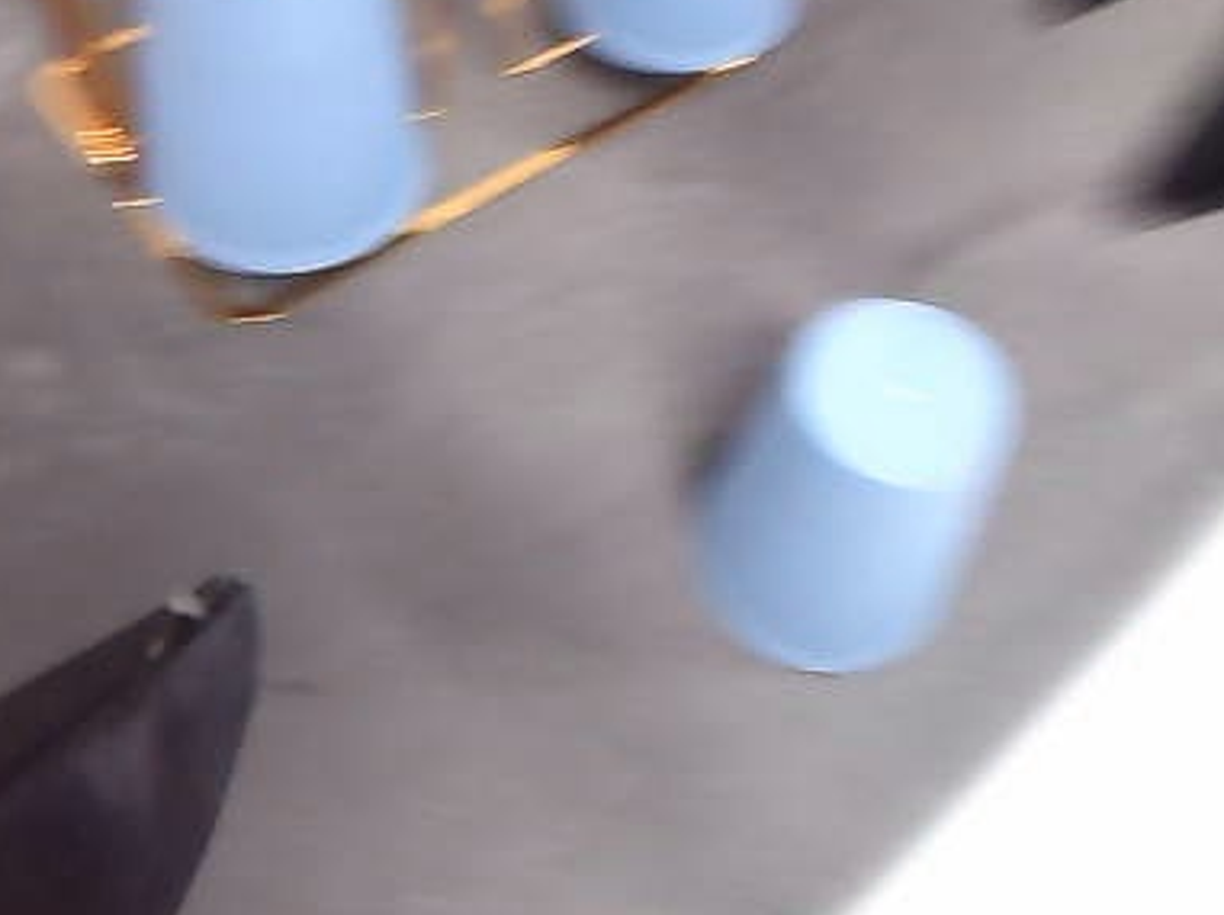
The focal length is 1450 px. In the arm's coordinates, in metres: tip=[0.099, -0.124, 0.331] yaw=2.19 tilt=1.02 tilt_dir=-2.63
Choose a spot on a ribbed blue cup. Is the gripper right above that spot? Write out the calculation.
Ribbed blue cup: pixel (277, 81)
Going straight down, the gripper lands: below the image
Error right in the image ≈ -0.110 m
Error up in the image ≈ 0.222 m
Image right, in the arm's axes = (cos(yaw), sin(yaw)) = (cos(2.19), sin(2.19)) = (-0.580, 0.814)
Image up, in the arm's axes = (-sin(yaw), cos(yaw)) = (-0.814, -0.580)
Move = error right × image right + error up × image up = -0.110 × (-0.580, 0.814) + 0.222 × (-0.814, -0.580) = (-0.117, -0.218) m
Target = tip + move = (0.099, -0.124) + (-0.117, -0.218) = (-0.018, -0.342) m
Distance to move = √((-0.117)² + (-0.218)²) = 0.247 m
Lined up (within 0.02 m)? 0.247 ≥ 0.02, so no
